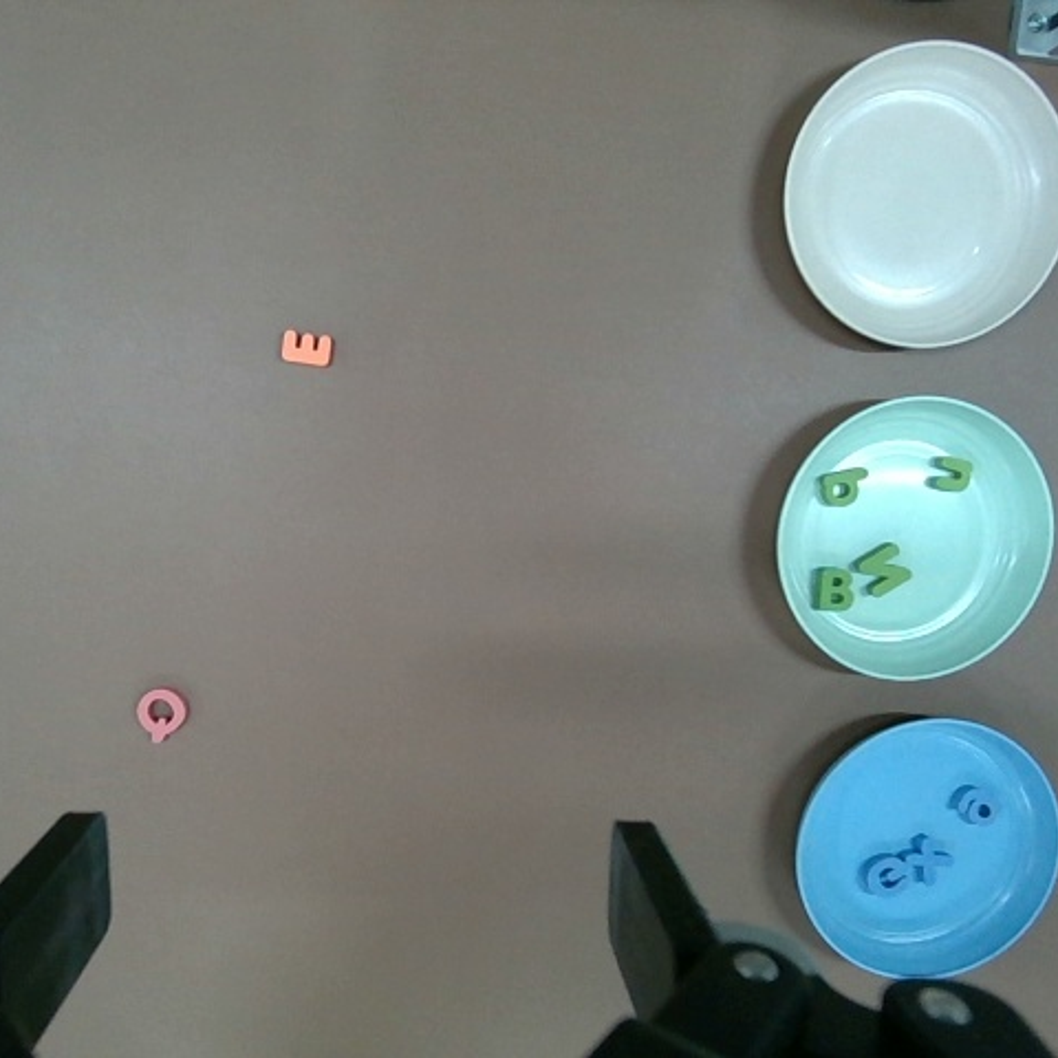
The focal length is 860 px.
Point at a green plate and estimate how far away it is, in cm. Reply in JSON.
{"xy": [959, 605], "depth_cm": 61.2}
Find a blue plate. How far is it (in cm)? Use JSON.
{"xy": [871, 794], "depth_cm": 62.3}
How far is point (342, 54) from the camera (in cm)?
55.7
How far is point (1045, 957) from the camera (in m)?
0.65
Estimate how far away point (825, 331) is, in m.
0.59
